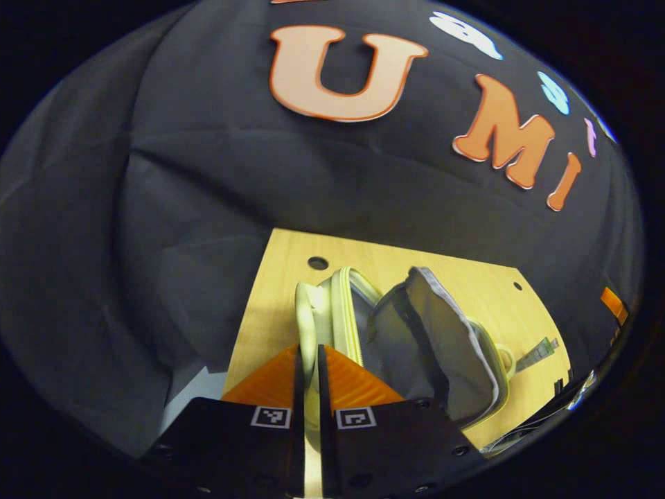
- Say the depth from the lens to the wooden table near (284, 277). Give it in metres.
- Approximately 0.536 m
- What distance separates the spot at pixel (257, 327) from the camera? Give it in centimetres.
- Approximately 39.5 cm
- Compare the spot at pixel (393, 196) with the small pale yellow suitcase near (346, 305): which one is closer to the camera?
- The small pale yellow suitcase near (346, 305)
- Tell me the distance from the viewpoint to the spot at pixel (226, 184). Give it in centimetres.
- Approximately 49.6 cm
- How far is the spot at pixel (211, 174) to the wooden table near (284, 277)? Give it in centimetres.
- Approximately 35.1 cm
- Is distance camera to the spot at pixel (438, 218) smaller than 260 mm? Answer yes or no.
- No
